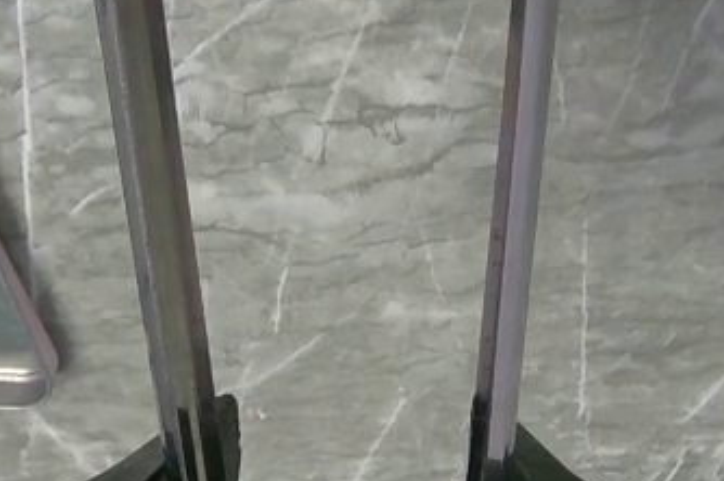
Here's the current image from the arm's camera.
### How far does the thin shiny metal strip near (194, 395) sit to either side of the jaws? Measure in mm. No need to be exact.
17 millimetres to the left.

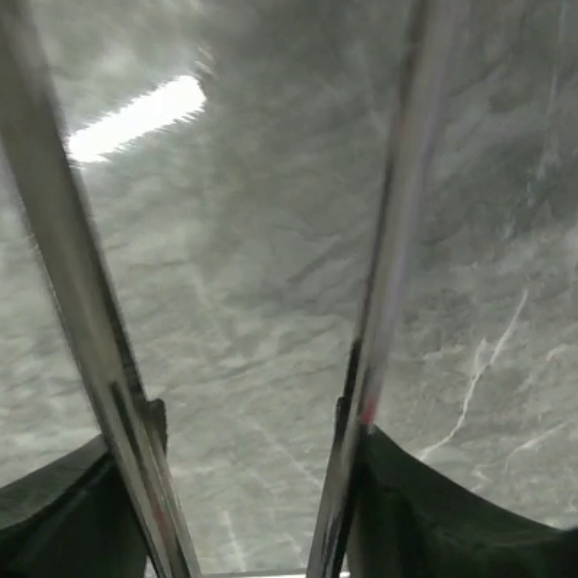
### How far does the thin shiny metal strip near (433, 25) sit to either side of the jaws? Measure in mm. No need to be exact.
37 millimetres to the right.

